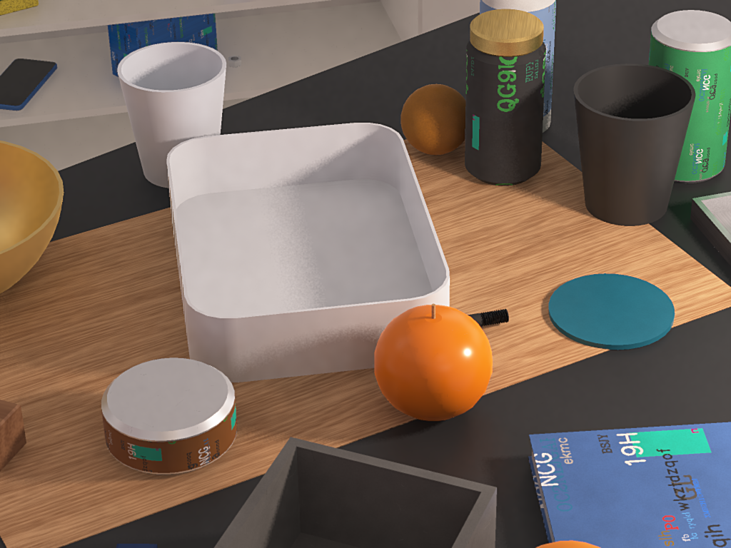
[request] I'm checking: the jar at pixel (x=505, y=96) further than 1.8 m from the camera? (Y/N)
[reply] N
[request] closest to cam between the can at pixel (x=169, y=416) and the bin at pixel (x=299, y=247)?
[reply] The can
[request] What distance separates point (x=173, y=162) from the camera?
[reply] 1.39 m
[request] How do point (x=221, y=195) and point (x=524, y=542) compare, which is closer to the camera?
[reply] Point (x=524, y=542)
